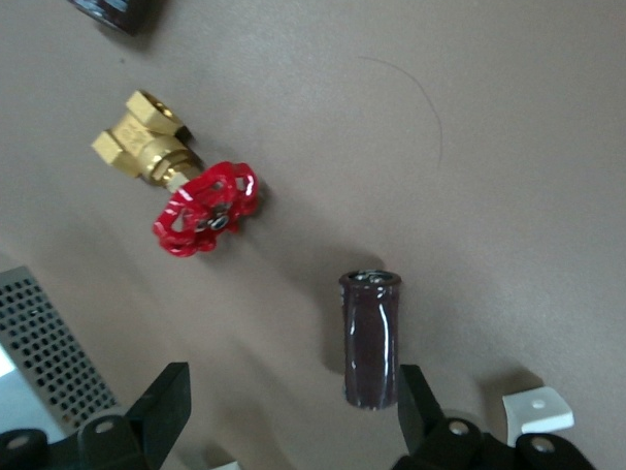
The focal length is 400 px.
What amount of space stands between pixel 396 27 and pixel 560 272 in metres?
0.146

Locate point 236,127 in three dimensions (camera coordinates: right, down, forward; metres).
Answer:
(-0.038, -0.053, 0.198)

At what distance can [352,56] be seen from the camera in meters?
0.191

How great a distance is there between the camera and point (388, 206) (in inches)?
7.89

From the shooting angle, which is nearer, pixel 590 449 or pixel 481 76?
pixel 481 76

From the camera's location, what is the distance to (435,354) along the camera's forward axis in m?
0.211

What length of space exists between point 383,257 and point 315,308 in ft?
0.146

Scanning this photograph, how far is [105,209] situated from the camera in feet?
0.682

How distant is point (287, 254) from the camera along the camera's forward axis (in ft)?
0.678

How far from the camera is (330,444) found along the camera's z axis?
0.726 feet

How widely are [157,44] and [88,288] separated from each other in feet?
0.429

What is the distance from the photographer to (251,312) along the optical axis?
0.212 m

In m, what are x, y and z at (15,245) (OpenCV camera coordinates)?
(-0.158, 0.006, 0.213)

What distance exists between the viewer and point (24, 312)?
201mm

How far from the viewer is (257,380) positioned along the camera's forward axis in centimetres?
21.8

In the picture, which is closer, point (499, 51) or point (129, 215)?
point (499, 51)

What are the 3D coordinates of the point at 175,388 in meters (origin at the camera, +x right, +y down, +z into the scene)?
(-0.048, 0.054, 0.140)

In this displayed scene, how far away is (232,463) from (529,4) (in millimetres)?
280

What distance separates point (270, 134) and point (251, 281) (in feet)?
0.248

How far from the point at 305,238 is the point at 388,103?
0.253 feet
